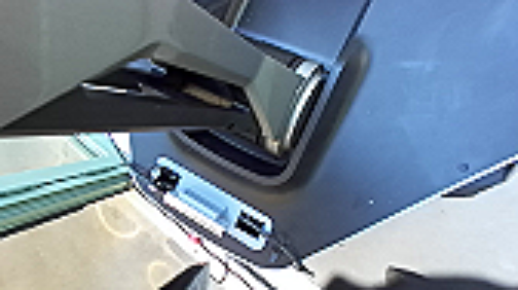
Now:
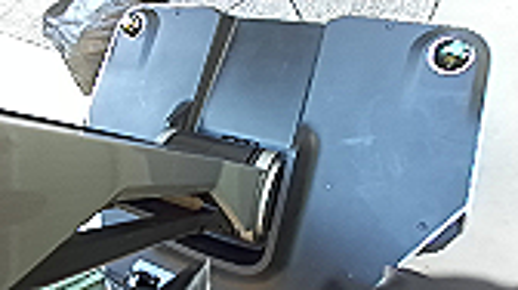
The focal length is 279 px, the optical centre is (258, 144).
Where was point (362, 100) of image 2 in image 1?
[433, 16]
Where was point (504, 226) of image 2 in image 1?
out of view
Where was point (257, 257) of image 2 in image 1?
[278, 171]
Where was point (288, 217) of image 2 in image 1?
[317, 137]
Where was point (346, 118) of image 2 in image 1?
[408, 37]
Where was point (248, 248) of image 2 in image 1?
[269, 162]
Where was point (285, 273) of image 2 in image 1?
[303, 189]
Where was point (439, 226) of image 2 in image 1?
[481, 171]
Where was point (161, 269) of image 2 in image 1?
[182, 168]
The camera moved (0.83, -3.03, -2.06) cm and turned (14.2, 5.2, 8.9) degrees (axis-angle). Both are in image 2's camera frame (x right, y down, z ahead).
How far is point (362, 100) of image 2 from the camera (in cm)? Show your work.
In image 1: (433, 16)
Lens distortion: small
Corrected for the turn = (433, 16) rotated by (-14.2, -5.2, -8.9) degrees = (373, 76)
Parallax in y = 76 − 100 = -24 px
Pixels from centre = 76 − 144 = -68 px
Depth = (focal length × move down − pixels from centre × move ahead) ÷ parallax = (279 × (-3.03) − (-68) × (-2.06)) ÷ (-24) = (-845.37 − 140.08) ÷ (-24) = -985.45 ÷ (-24) = 41.1 cm
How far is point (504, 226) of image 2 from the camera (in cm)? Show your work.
In image 1: out of view, so can't triangulate
Estimated depth ≈ 56.6 cm
